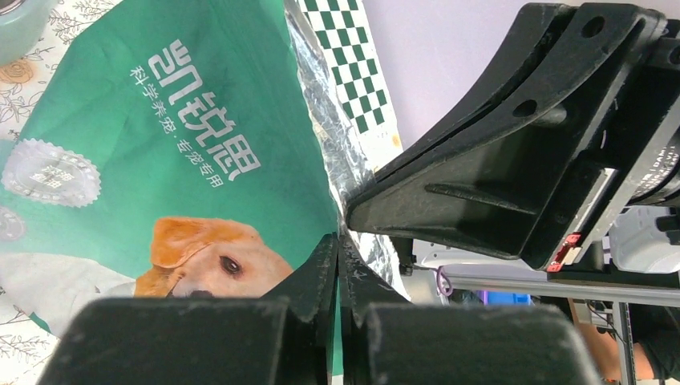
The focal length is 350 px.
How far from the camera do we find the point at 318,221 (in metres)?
0.147

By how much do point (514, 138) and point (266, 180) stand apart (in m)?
0.101

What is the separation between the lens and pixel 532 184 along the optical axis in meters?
0.142

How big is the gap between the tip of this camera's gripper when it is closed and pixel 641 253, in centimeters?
36.5

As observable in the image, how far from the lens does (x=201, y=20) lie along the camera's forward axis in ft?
0.381

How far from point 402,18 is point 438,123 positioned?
77.5 cm

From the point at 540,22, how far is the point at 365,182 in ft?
0.312

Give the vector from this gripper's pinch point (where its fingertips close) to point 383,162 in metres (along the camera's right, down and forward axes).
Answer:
(0.102, -0.099, 0.668)

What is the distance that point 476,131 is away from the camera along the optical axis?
13.0 cm

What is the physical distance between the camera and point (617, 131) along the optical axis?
13.1 centimetres

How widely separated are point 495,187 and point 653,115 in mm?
57

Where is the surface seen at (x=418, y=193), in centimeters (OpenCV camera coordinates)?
(3.0, -0.1, 13.6)

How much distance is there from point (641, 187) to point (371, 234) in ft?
0.386

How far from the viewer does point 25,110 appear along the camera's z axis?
336 millimetres

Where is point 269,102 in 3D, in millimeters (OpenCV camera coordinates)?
(-26, -34, 125)

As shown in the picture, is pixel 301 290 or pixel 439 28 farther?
pixel 439 28

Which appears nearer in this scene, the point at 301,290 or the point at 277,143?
the point at 301,290

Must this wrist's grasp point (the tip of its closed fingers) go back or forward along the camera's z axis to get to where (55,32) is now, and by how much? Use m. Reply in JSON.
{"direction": "forward", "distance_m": 0.212}

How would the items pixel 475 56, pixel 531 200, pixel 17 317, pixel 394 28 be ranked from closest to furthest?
pixel 531 200, pixel 17 317, pixel 475 56, pixel 394 28

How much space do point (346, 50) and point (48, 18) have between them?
1.709 ft

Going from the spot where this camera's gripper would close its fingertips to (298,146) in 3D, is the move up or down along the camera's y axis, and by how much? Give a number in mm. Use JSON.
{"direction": "up", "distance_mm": 37}

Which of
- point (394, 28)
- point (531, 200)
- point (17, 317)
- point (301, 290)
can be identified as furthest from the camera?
point (394, 28)

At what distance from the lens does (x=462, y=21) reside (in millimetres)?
739

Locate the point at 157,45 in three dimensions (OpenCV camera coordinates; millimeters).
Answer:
(-66, -54, 123)

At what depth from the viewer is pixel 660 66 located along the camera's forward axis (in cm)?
11.7

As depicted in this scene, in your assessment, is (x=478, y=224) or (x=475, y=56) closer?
(x=478, y=224)

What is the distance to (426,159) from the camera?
0.437 feet
